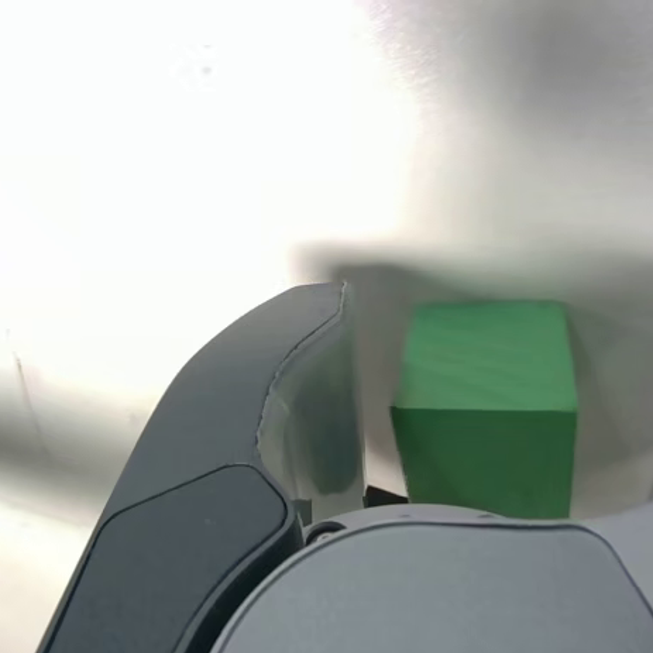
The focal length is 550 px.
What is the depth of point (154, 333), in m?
0.181
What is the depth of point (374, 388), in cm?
17.4
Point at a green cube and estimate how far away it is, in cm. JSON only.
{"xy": [484, 409], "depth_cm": 11.6}
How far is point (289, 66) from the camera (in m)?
0.119
